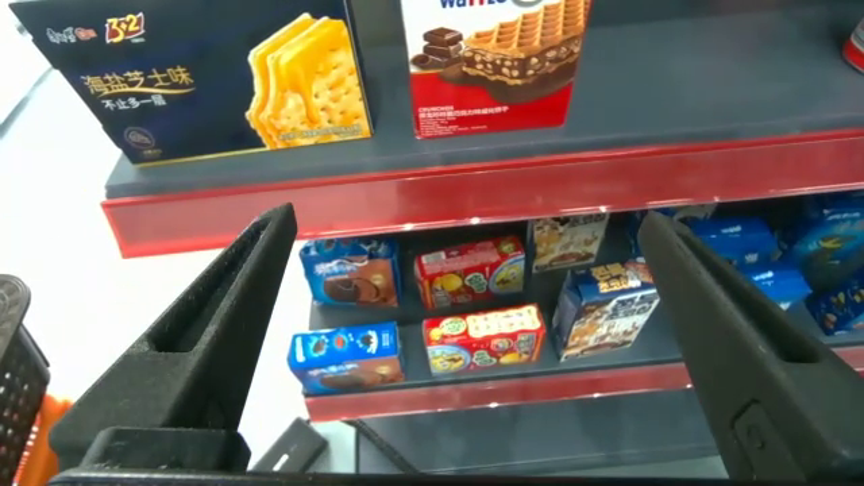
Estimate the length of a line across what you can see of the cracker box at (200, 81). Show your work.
Real size: about 15.8 cm
Edges: (69, 81), (361, 81)
Size in the image = 361 - 69 = 292 px
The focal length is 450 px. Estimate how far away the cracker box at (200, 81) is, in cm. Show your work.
Depth = focal length * real size / size in the image = 450 * 15.8 / 292 = 24.3 cm
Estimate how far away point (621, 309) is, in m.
0.513
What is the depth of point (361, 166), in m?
0.274
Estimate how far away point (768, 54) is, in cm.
33.4
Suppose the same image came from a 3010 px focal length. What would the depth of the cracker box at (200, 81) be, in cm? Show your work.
Depth = focal length * real size / size in the image = 3010 * 15.8 / 292 = 162.9 cm
